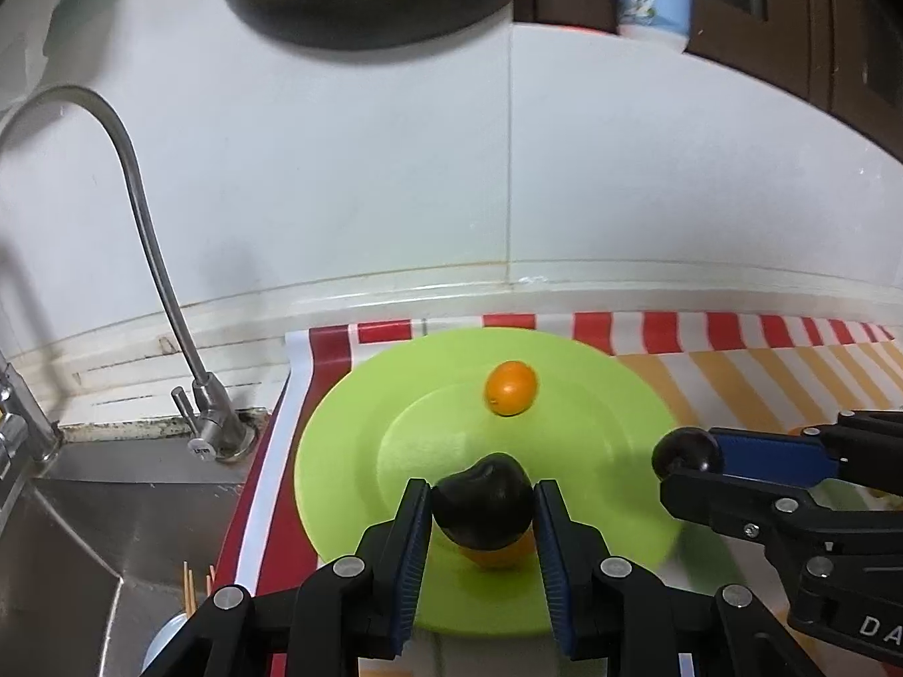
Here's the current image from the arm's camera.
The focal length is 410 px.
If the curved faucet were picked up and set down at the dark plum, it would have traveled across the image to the right.
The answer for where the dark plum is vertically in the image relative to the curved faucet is down.
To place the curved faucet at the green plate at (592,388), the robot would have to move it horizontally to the right in the image.
